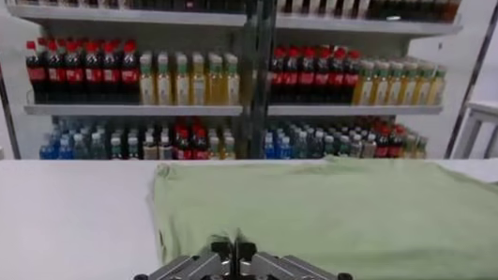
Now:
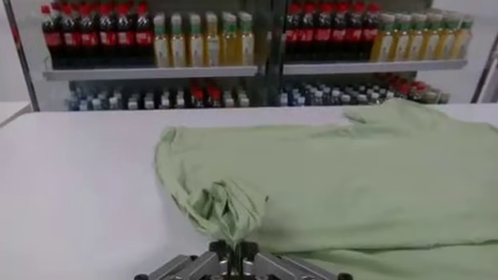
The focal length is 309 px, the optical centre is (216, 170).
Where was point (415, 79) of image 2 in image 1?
[395, 122]
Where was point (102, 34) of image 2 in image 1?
[88, 70]
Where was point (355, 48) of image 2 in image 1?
[338, 92]
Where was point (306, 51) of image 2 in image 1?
[290, 93]
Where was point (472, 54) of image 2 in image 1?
[446, 101]
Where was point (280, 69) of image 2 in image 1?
[265, 109]
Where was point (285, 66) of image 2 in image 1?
[270, 107]
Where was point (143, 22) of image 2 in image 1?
[130, 60]
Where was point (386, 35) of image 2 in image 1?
[367, 80]
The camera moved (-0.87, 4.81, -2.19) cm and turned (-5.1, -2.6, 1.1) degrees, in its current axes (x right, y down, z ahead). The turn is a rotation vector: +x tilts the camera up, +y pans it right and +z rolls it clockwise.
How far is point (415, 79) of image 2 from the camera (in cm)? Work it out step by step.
In image 1: (395, 122)
Lens distortion: small
With the camera's turn undone = (395, 122) rotated by (5.1, 2.6, -1.1) degrees = (417, 88)
Parallax in y = 88 - 79 = 9 px, too small to triangulate
Estimated depth ≈ 169.9 cm
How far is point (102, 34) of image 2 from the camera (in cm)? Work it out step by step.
In image 1: (88, 70)
Lens distortion: small
With the camera's turn undone = (88, 70) rotated by (5.1, 2.6, -1.1) degrees = (98, 43)
Parallax in y = 43 - 34 = 9 px, too small to triangulate
Estimated depth ≈ 118.5 cm
